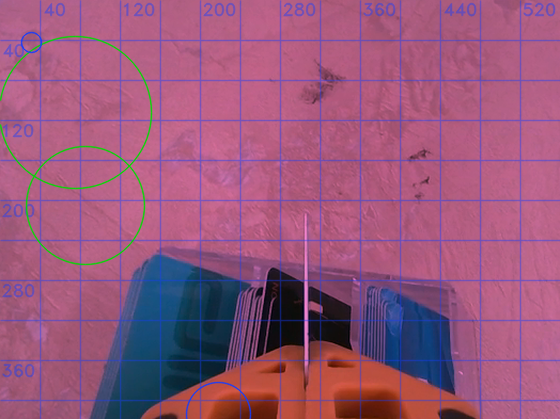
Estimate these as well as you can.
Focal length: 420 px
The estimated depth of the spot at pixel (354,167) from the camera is 0.221 m.
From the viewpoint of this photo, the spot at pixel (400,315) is 0.137 m away.
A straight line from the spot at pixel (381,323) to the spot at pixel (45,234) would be 0.186 m long.
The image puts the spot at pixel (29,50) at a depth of 0.305 m.
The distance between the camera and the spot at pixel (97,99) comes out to 0.271 m.
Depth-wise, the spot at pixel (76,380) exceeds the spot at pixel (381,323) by 0.056 m.
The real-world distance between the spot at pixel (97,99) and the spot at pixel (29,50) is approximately 0.083 m.
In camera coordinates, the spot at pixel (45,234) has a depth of 0.228 m.
